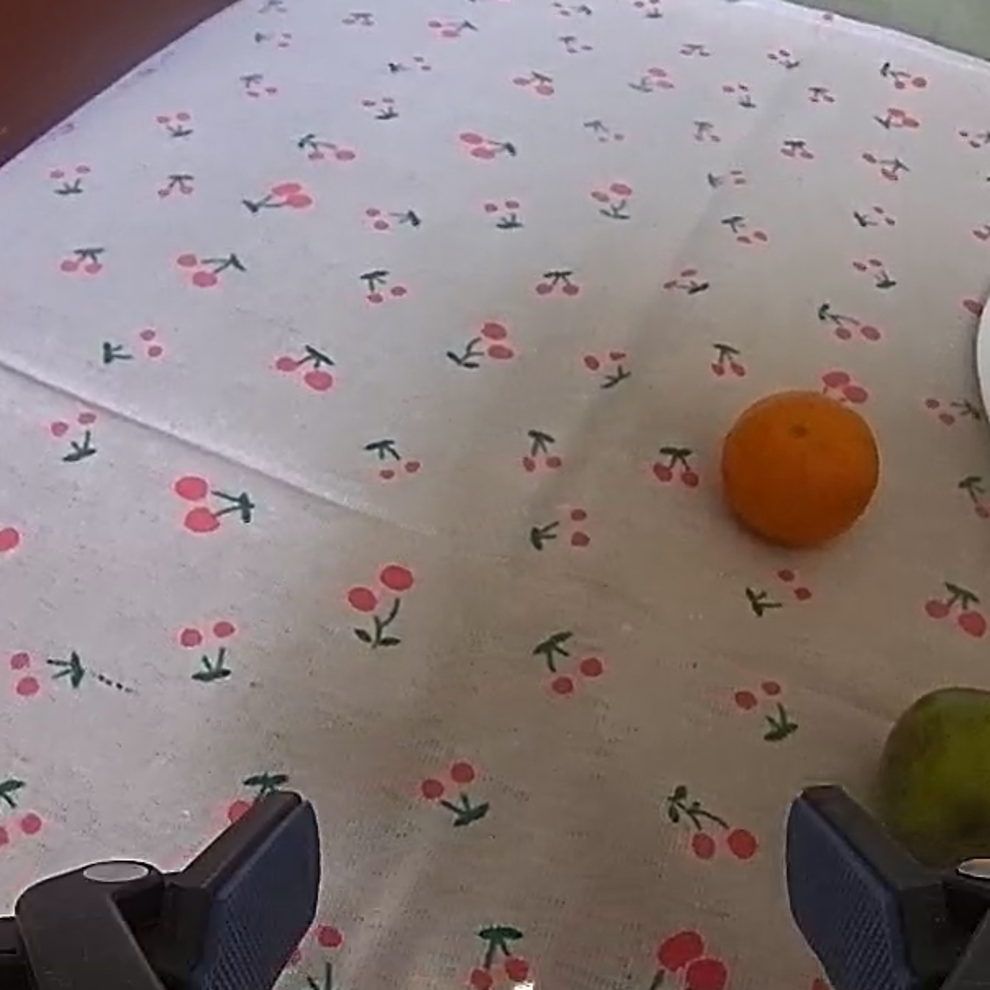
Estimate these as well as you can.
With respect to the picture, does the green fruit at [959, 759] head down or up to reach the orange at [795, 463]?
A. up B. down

A. up

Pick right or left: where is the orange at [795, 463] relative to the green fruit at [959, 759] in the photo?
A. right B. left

B. left

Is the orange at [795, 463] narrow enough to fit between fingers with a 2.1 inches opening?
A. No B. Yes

B. Yes

